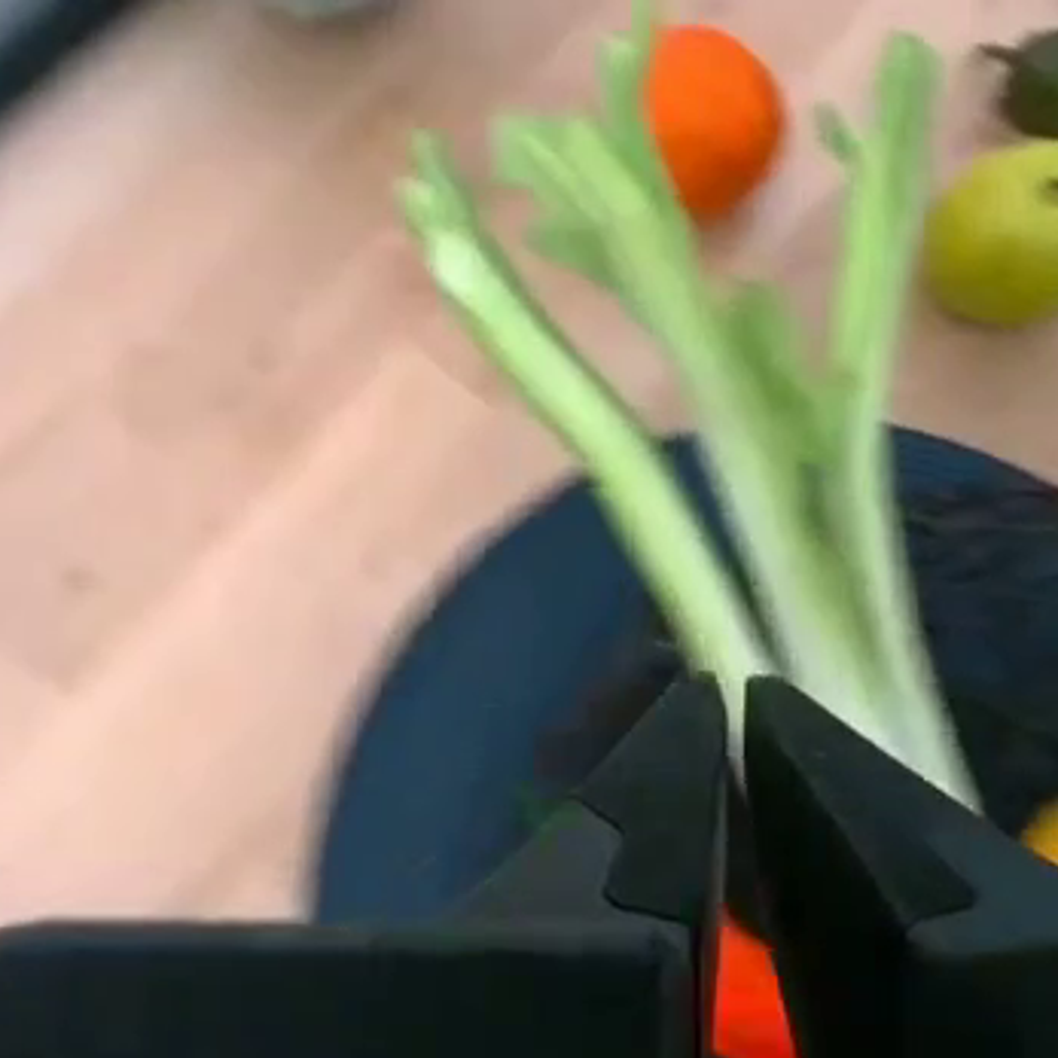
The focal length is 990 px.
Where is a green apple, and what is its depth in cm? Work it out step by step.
Pixel: (1029, 224)
Edge pixels: (1025, 144), (1025, 321)
Apparent size = 321 - 144 = 177 px
Real size ≈ 6.7 cm
Distance from the camera = focal length · real size / apparent size = 990 · 6.7 / 177 = 37.5 cm
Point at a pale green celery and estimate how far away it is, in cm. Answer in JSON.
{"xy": [647, 507], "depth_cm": 25.0}
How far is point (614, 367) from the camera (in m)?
0.418
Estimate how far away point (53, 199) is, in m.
0.427
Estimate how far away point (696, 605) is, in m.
0.259
